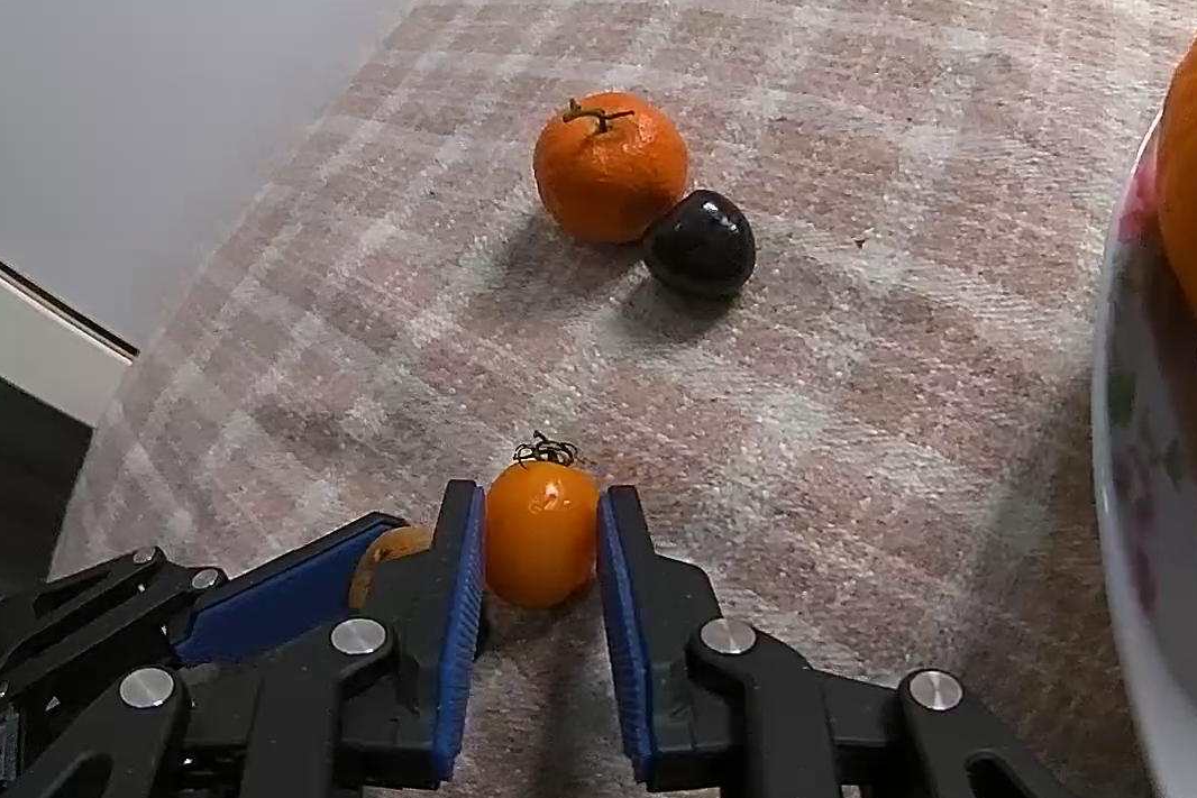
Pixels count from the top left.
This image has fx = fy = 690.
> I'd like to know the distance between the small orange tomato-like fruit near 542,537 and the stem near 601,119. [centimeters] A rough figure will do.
approx 9 centimeters
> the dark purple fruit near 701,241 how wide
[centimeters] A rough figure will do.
I'd put it at 2 centimeters.
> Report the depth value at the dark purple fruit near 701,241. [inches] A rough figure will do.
Its depth is about 6 inches.
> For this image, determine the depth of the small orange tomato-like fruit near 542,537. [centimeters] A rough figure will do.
It's 12 centimeters away.
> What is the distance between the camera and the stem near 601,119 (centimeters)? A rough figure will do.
Roughly 15 centimeters.
